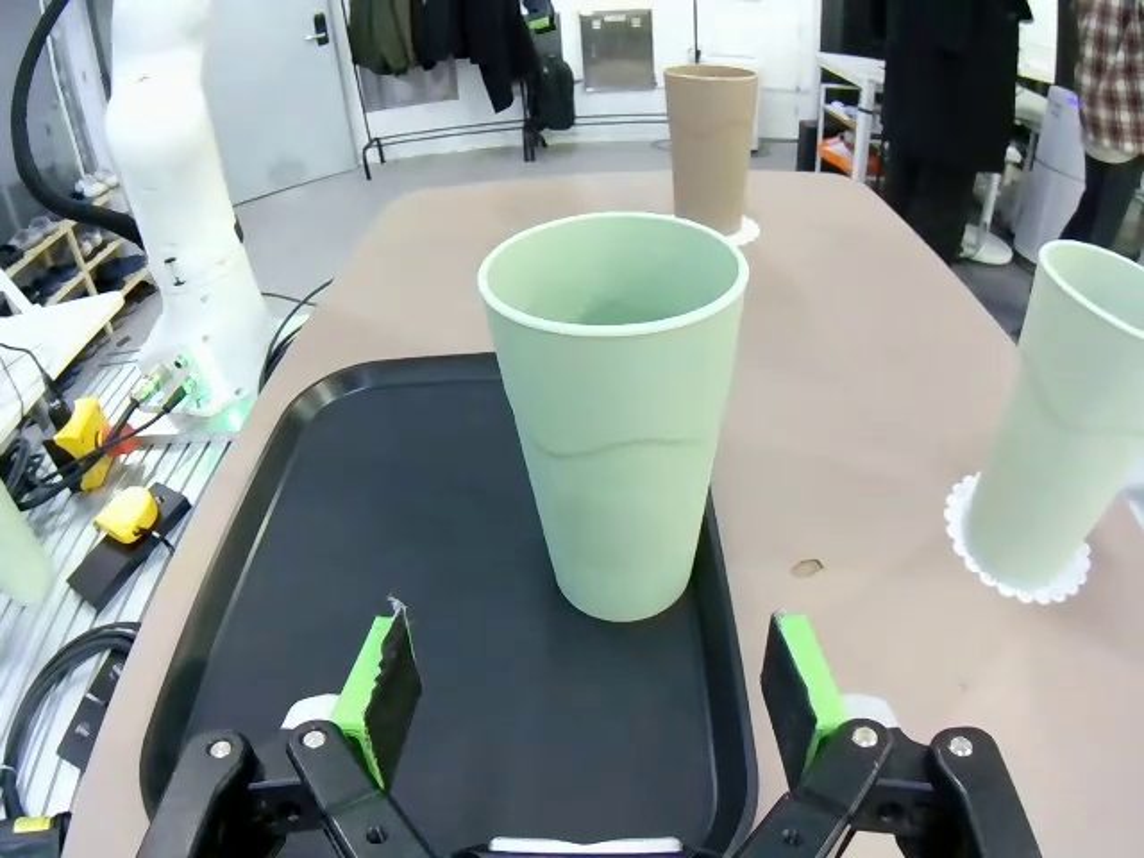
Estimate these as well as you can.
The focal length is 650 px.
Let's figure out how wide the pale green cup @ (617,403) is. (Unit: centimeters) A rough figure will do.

Probably around 7 centimeters.

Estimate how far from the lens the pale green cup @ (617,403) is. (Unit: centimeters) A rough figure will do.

The pale green cup @ (617,403) sits about 19 centimeters away.

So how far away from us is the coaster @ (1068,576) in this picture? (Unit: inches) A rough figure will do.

It's about 11 inches away.

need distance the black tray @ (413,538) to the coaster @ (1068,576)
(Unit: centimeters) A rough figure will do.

The distance is about 36 centimeters.

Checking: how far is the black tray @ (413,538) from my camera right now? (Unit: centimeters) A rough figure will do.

33 centimeters from the camera.

